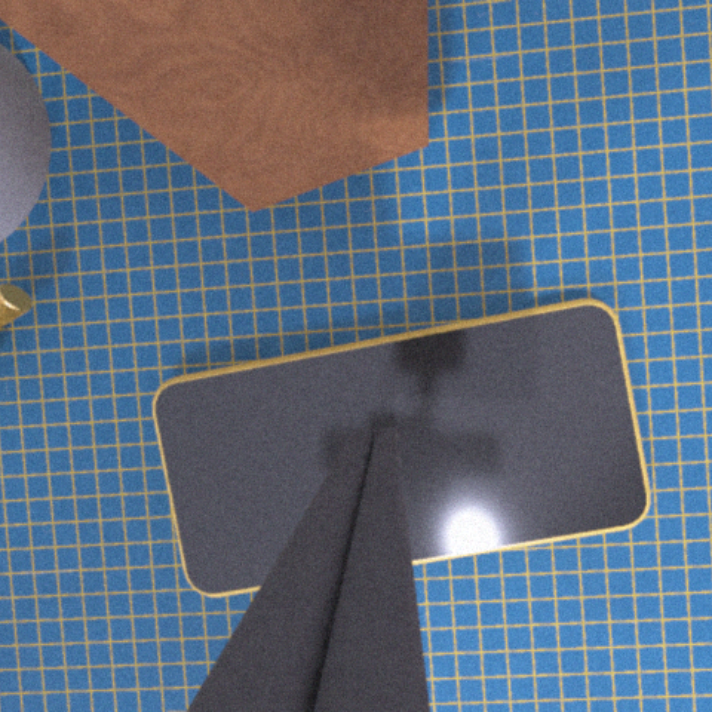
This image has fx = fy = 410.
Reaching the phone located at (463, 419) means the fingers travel twenty-six millimetres to the right, one millimetre up and ten millimetres forward.
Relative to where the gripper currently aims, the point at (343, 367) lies eleven millimetres to the left and fifteen millimetres up.
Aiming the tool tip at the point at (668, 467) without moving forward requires ninety-two millimetres to the right and seventeen millimetres down.
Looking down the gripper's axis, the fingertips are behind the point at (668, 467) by ten millimetres.
